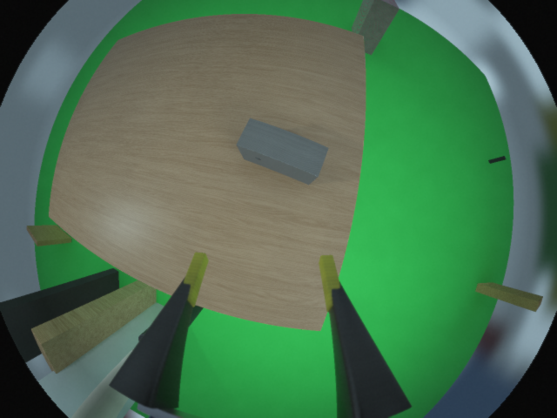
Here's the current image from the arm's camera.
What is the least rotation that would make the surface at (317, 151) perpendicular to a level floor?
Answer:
90 deg
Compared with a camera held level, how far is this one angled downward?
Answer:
88 deg
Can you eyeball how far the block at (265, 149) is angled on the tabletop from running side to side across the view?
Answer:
22 deg
